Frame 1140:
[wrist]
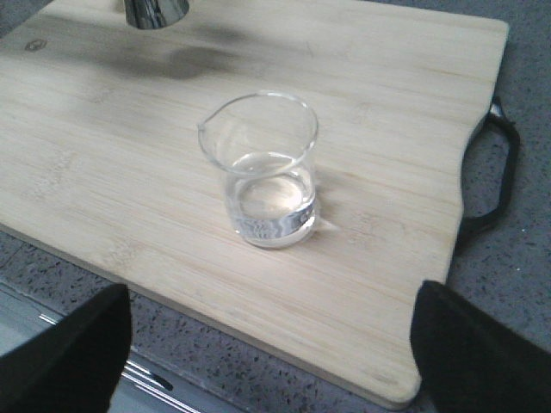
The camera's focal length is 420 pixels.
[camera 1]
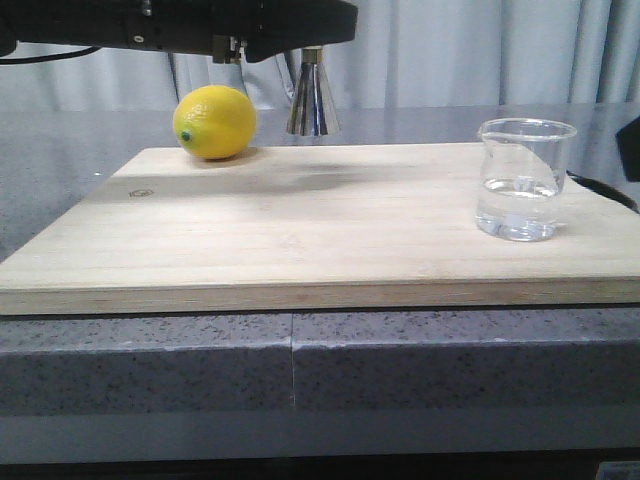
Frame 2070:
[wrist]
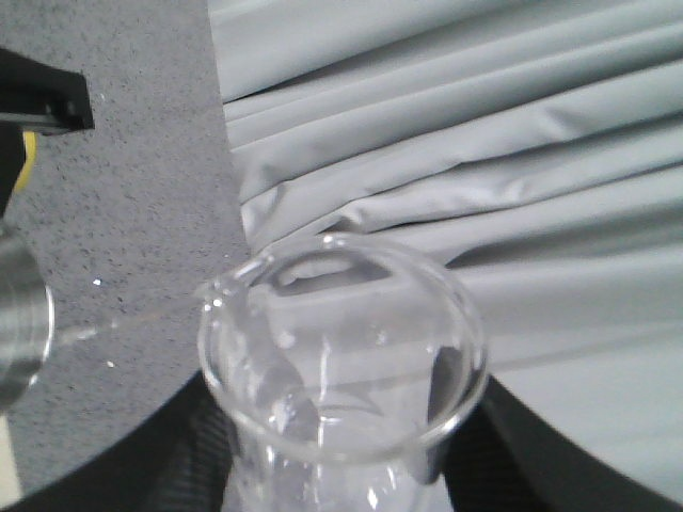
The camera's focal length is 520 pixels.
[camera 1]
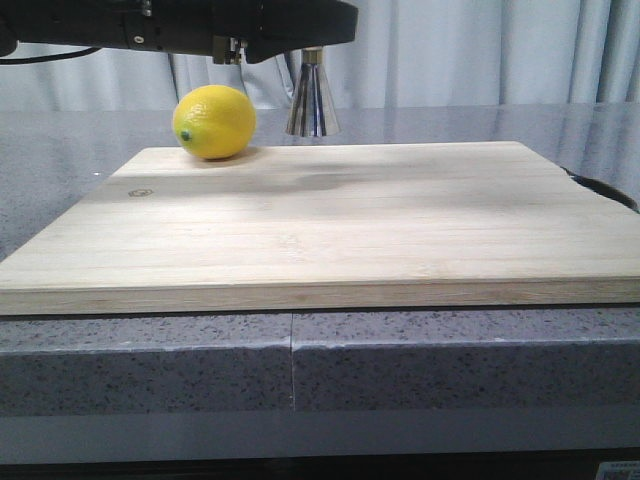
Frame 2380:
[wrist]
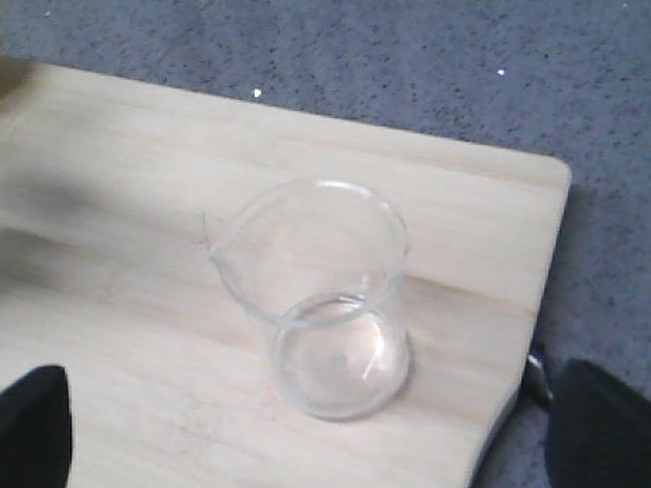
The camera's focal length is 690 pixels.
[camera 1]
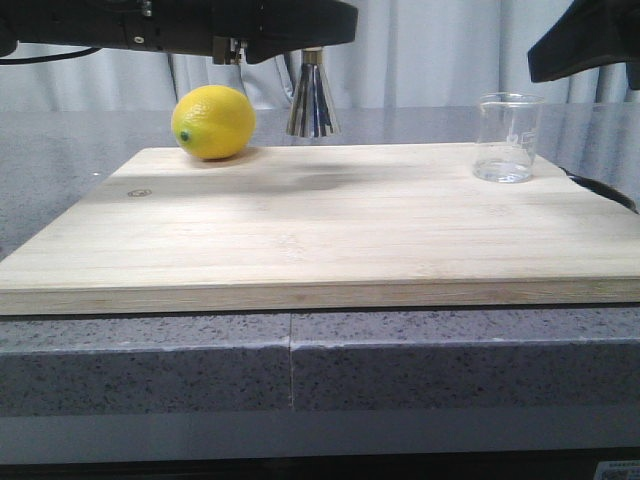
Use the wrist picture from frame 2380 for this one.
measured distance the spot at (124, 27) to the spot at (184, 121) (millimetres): 123
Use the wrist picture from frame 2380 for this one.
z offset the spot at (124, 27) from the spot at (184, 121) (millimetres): 86
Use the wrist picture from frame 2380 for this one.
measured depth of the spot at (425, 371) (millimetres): 216
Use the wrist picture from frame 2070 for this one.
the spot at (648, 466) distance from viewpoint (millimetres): 512
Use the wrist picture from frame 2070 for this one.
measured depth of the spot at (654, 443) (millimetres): 512
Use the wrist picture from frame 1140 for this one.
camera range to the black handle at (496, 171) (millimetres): 245
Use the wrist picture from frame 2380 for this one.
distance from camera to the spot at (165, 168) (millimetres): 290
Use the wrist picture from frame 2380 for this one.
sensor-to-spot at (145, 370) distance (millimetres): 229
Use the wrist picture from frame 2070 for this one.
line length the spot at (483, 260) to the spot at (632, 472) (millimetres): 251
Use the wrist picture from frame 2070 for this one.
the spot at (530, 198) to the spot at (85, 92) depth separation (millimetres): 315
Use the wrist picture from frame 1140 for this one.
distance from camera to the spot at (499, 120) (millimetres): 256
